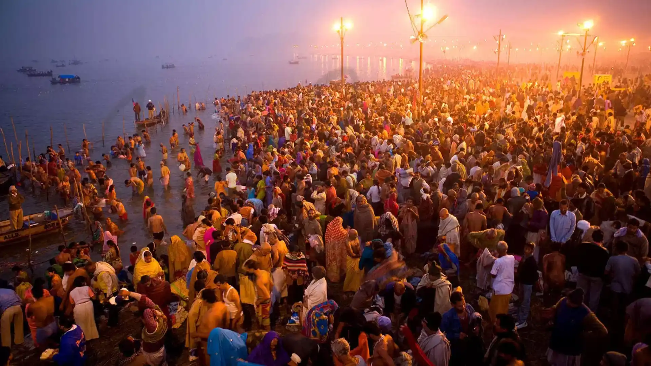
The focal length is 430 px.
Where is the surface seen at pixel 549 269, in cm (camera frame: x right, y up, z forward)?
(318, -124, 609)

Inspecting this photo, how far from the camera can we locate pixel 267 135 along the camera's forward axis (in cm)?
1812

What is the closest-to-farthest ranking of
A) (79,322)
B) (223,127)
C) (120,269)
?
(79,322) < (120,269) < (223,127)

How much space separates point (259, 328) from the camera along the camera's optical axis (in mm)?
6598

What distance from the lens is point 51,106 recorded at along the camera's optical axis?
62.3 m

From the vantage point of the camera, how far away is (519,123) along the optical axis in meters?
15.5

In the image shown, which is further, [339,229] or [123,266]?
[123,266]

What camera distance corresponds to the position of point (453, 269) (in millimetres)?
6434

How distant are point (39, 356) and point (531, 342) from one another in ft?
24.2

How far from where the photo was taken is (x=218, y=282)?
564 centimetres

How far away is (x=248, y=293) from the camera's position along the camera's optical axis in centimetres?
622

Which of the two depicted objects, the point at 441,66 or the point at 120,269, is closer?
the point at 120,269

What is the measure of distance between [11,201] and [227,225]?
317 inches

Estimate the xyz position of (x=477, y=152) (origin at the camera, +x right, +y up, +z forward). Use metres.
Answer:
(4.41, 0.88, 12.45)

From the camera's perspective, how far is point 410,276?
6.36 m

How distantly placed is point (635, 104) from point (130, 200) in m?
23.2

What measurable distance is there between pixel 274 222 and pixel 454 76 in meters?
37.9

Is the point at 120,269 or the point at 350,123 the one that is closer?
the point at 120,269

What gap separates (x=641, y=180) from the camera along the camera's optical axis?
950 centimetres

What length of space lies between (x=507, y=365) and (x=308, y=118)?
51.1 feet

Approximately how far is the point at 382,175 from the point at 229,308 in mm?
5424

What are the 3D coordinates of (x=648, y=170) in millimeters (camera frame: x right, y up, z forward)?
(7334, 281, 9734)

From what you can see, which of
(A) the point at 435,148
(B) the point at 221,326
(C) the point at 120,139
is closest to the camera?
(B) the point at 221,326
